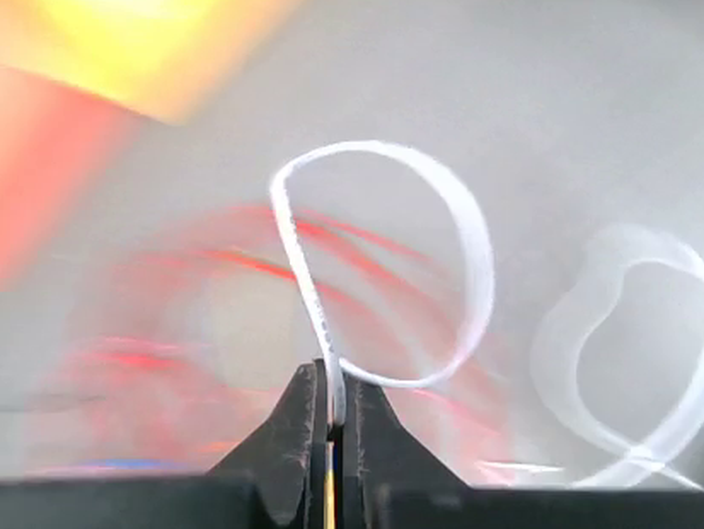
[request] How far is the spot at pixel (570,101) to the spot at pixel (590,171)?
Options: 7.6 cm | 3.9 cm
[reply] 3.9 cm
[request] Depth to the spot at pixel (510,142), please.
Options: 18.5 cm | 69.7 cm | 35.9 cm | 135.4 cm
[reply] 35.9 cm
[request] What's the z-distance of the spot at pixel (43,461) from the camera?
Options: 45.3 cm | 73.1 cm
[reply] 45.3 cm
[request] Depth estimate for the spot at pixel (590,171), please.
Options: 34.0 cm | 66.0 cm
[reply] 34.0 cm
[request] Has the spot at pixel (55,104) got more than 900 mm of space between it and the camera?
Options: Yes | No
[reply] No
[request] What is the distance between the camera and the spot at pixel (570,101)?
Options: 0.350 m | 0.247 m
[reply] 0.350 m
